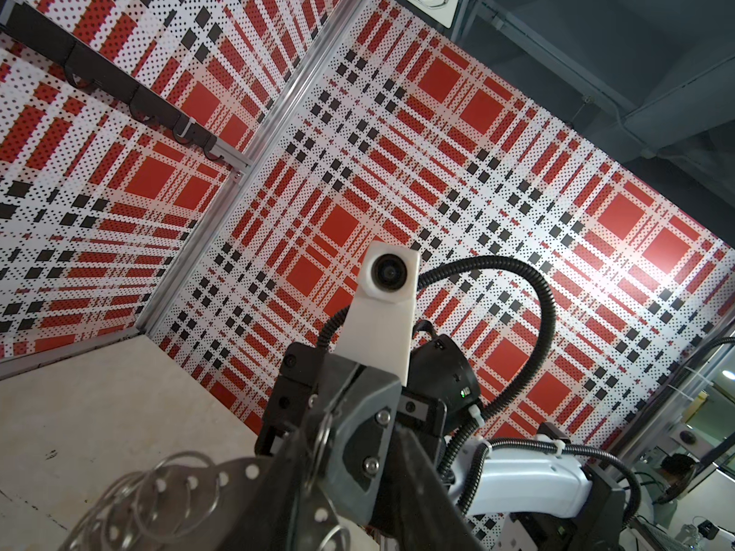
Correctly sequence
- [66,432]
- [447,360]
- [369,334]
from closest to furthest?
[369,334]
[447,360]
[66,432]

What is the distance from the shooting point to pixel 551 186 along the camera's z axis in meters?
0.69

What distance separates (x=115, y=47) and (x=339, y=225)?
46.9 cm

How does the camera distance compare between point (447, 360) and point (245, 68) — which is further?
point (245, 68)

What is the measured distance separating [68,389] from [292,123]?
2.130ft

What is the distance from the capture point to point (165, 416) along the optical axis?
572 millimetres

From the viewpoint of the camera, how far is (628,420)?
71.9 centimetres

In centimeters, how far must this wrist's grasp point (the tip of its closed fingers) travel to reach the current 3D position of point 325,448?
1.0

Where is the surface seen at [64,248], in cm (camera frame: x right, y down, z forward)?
(-48.7, -4.1, 46.8)

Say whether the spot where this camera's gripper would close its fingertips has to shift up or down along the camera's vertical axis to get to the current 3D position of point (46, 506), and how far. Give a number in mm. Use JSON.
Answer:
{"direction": "down", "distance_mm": 218}

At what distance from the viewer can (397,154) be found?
2.330ft

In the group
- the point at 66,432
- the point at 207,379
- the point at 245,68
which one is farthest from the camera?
the point at 207,379

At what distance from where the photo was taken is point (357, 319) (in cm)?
20.1

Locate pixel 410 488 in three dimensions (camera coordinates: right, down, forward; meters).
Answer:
(0.009, 0.044, 0.070)

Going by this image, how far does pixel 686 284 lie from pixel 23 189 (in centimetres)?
116.1

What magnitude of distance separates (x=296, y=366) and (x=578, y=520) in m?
0.37

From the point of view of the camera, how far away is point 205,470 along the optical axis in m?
0.10

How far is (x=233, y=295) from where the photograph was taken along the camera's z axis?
2.475ft

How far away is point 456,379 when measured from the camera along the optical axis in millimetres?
252

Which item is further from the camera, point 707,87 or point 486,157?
point 707,87

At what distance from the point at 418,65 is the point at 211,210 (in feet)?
1.86

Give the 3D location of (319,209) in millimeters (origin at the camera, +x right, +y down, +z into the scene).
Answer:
(-116, -147, 730)

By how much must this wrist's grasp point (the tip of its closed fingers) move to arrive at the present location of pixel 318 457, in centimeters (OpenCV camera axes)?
(-0.9, 0.5, 0.6)

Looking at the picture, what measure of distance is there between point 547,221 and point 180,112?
2.372 feet

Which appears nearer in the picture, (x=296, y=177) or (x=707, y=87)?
(x=296, y=177)

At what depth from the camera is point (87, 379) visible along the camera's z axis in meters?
0.52

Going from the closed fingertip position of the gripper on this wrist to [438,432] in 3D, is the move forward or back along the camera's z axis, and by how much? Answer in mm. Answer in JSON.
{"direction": "forward", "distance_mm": 85}
